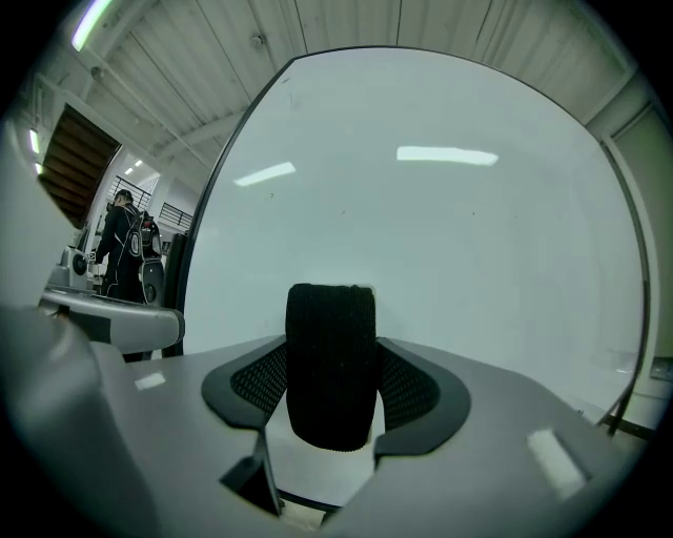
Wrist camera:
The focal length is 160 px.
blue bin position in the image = no blue bin in this image
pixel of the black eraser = (331, 364)
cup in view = no
